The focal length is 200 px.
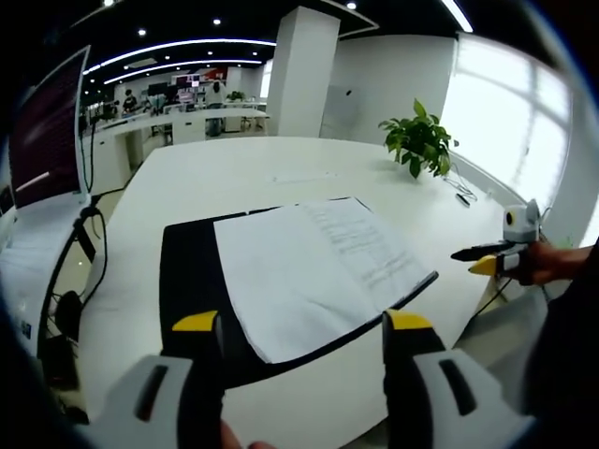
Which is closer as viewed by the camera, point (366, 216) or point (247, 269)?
point (247, 269)

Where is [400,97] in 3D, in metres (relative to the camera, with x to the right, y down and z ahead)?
(1.366, -1.761, 2.076)

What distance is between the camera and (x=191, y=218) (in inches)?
14.82

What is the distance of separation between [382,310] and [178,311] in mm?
293

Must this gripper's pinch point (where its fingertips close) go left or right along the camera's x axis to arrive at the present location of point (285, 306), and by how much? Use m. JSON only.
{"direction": "left", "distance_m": 0.025}

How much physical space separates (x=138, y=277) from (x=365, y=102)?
335.3 centimetres

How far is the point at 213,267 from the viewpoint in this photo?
28.9 cm

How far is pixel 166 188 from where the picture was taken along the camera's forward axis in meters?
0.464

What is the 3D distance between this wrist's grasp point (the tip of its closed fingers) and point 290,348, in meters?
0.127

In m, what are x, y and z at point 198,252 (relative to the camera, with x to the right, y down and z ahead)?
(-0.179, 0.048, 0.308)

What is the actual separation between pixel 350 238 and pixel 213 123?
4598 millimetres

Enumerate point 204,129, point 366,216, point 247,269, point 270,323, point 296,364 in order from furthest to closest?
point 204,129 → point 366,216 → point 247,269 → point 270,323 → point 296,364

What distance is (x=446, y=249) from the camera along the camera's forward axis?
0.418 meters

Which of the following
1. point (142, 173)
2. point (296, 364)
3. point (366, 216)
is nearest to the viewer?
point (296, 364)

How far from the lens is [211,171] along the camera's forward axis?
0.577 meters

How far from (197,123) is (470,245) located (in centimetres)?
247.5

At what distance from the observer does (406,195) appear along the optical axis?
0.660 metres

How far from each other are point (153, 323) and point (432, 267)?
1.618ft

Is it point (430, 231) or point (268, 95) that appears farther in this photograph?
point (268, 95)

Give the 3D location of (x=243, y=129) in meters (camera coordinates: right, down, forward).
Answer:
(-1.476, -2.412, 4.461)

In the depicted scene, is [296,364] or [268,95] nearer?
[296,364]

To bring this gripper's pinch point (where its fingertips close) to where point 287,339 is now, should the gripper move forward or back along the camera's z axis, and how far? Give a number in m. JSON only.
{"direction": "forward", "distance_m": 0.097}

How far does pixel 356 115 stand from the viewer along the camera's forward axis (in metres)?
2.820

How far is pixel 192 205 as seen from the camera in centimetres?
41.6

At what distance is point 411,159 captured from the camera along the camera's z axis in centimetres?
76.1

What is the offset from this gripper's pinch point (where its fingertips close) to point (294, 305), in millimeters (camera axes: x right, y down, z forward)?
(-14, 53, 139)

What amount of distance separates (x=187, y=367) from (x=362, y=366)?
227 millimetres
